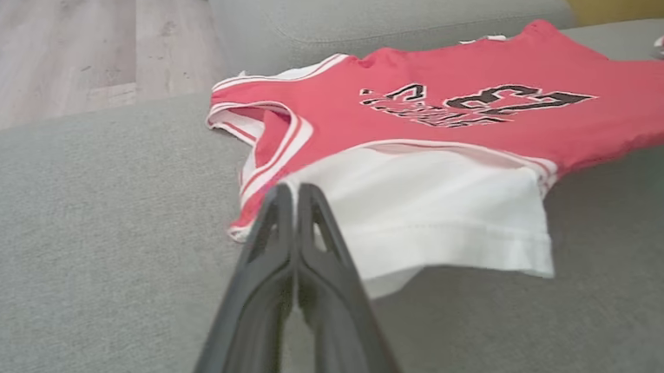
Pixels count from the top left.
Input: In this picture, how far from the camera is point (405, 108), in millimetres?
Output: approximately 361 millimeters
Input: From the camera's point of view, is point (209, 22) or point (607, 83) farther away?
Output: point (209, 22)
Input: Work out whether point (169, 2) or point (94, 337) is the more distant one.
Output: point (169, 2)
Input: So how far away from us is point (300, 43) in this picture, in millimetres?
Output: approximately 622 millimeters
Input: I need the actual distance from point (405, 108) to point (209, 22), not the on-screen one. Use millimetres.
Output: approximately 1350 millimeters
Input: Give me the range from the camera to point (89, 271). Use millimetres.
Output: approximately 253 millimeters
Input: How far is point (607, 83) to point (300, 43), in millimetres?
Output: approximately 398 millimeters
